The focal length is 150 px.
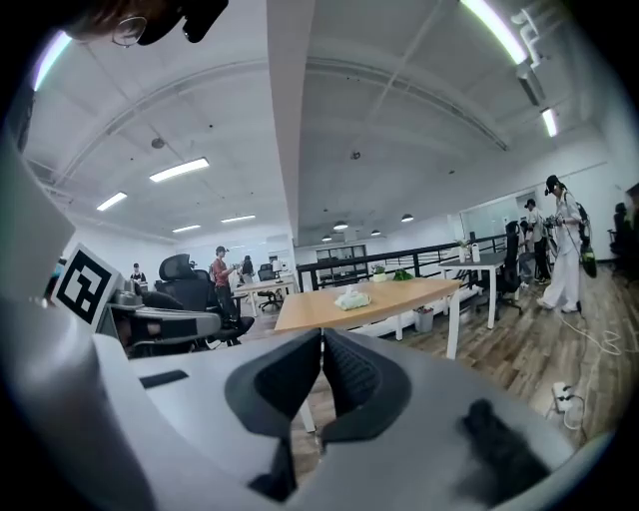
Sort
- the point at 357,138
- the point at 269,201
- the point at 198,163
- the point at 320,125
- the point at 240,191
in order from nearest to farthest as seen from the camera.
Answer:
the point at 198,163 < the point at 320,125 < the point at 357,138 < the point at 240,191 < the point at 269,201

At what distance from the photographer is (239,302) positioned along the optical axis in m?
1.765

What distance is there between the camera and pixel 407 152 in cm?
317.7

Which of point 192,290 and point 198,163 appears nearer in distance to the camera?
point 192,290

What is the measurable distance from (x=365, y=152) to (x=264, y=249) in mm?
4698

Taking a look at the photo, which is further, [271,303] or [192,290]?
[271,303]

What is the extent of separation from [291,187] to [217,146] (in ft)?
7.229

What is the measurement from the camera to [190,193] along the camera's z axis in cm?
367.0

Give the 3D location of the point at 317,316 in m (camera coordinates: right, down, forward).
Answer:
(-0.026, 0.308, 0.719)

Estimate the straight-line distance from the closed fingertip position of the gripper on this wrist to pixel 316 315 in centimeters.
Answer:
68.2

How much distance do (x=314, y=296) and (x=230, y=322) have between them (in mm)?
990

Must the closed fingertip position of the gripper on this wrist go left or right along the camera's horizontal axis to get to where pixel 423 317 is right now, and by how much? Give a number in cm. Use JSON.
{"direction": "right", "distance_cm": 120.6}

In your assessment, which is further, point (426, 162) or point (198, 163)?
point (426, 162)

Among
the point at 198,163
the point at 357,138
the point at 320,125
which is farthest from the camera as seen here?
the point at 357,138

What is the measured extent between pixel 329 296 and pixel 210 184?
4836 mm

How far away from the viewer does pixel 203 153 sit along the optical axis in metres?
2.430

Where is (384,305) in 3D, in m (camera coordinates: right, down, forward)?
(0.318, 0.259, 0.713)

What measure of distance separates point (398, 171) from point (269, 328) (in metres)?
5.386

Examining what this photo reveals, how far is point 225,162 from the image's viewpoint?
2.979 metres

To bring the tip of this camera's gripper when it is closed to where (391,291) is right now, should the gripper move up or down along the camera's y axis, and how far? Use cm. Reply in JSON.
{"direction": "down", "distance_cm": 19.8}

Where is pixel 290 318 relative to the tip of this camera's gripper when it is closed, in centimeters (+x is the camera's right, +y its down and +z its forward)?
(-15.7, 27.5, 62.5)

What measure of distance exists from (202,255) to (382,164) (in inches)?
273.64

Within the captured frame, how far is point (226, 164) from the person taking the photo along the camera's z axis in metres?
3.058

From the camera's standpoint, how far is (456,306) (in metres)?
0.826

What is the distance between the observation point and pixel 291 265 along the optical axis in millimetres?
5638

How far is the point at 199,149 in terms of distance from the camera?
2.261 meters

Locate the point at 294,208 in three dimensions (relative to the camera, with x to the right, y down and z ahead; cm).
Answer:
(-57.8, -96.6, 299.9)
